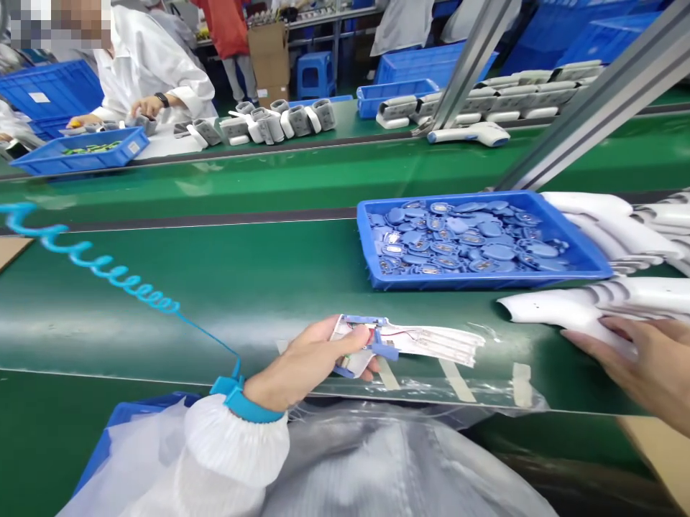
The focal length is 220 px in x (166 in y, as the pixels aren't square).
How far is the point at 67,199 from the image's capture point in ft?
3.266

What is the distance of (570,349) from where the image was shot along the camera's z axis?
0.350m

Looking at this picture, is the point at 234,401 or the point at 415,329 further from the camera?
the point at 415,329

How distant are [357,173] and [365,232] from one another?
2.053 ft

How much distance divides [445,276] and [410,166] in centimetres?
60.8

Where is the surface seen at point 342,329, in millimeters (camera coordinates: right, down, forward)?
(-6, 115, 288)

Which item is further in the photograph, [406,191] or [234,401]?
[406,191]

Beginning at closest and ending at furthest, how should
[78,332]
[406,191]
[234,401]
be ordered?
[234,401] < [78,332] < [406,191]

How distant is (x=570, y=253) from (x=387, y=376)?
0.985ft

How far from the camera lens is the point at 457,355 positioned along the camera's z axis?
27.0cm

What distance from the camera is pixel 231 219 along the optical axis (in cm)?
46.3

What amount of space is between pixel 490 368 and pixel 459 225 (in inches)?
9.34

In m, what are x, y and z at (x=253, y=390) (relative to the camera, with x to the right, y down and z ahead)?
(-0.086, 0.166, 0.199)

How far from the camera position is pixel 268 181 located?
3.782ft

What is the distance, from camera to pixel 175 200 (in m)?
1.261

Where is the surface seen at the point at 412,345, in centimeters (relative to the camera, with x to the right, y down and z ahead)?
(6.6, 12.3, 27.0)

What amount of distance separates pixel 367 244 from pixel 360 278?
81 mm

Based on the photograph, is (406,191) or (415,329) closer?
(415,329)

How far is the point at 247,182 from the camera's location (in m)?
1.173

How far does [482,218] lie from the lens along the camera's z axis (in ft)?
1.275

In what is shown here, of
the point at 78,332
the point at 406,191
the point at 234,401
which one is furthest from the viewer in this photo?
the point at 406,191

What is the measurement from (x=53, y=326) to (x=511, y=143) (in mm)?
1025

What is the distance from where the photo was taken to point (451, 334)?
0.904 ft
